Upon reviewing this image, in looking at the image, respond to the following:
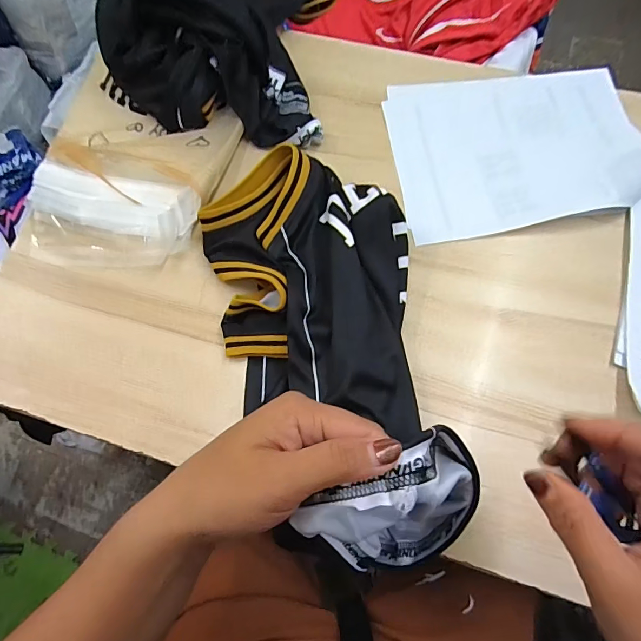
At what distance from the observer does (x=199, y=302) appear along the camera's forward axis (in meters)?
0.459

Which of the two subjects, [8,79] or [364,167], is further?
[8,79]

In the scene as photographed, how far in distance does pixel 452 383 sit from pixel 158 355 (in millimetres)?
307

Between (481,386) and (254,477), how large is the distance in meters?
0.311

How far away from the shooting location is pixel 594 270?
479mm

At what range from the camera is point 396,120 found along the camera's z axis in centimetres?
56.7

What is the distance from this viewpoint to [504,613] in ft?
1.267

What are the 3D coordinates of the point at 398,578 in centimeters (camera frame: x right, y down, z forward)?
(8.8, 29.4, 43.5)

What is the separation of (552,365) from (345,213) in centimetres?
26.2

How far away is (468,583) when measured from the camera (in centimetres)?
41.8

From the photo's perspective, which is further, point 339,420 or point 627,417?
point 627,417

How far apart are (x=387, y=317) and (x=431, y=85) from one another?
34.6 cm

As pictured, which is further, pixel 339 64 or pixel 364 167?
pixel 339 64

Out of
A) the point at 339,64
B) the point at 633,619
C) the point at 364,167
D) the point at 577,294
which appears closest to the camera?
the point at 633,619

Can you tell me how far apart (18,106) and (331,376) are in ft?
5.422

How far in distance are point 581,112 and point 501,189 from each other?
158 mm

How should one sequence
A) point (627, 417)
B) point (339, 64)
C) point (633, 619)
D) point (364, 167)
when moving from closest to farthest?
1. point (633, 619)
2. point (627, 417)
3. point (364, 167)
4. point (339, 64)

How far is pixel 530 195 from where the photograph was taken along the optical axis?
1.715ft

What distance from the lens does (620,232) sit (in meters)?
0.497

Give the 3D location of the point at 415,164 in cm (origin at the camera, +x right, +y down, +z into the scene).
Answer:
(11.1, -18.0, 54.2)

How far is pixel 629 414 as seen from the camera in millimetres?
399

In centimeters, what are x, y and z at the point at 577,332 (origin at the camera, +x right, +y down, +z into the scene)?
(26.2, 1.8, 45.0)

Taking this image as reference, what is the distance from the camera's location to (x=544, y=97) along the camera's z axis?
596 millimetres
